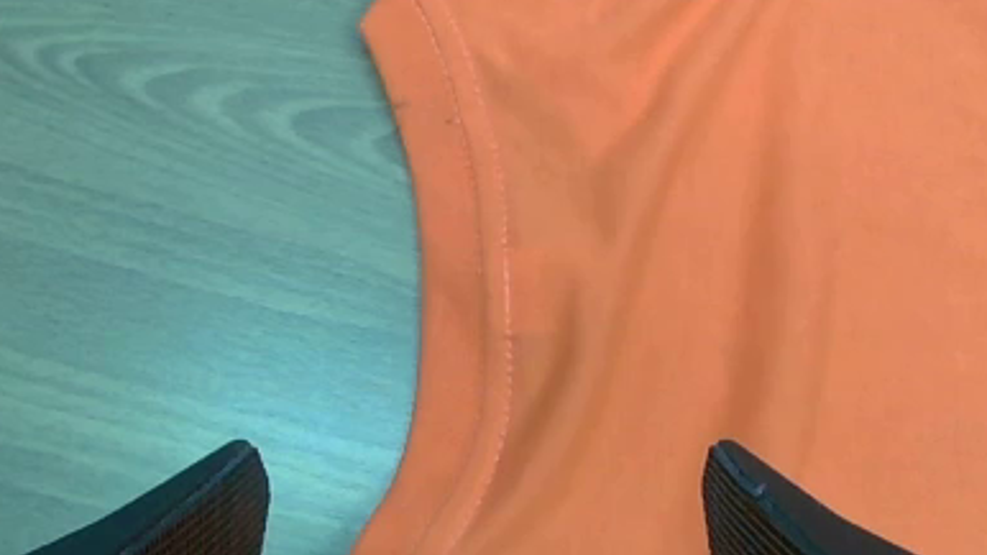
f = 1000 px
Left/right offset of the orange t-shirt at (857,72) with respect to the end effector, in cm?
Should be 11.8cm to the right.

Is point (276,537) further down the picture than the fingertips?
Yes.

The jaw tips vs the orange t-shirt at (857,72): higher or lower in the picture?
In the picture, the jaw tips appear lower than the orange t-shirt at (857,72).

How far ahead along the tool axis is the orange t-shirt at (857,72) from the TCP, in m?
0.196m more.

